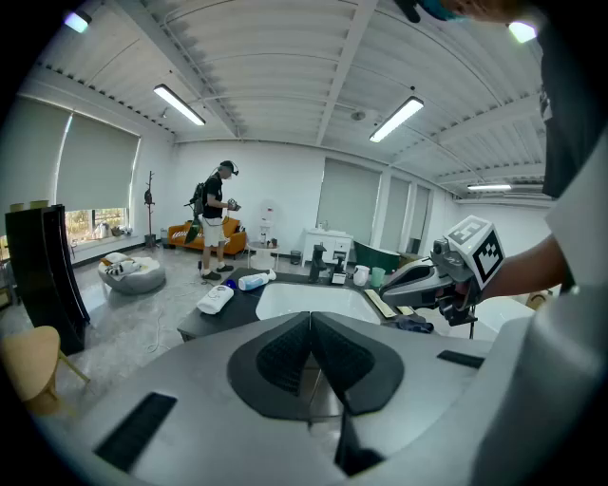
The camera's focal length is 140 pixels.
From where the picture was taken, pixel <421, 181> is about 3.43 m away.
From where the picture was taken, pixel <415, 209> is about 3.70 m away.
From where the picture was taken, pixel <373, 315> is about 0.49 m away.
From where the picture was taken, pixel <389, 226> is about 3.72 m away.
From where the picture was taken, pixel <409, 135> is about 1.99 m away.
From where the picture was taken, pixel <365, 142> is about 2.73 m away.
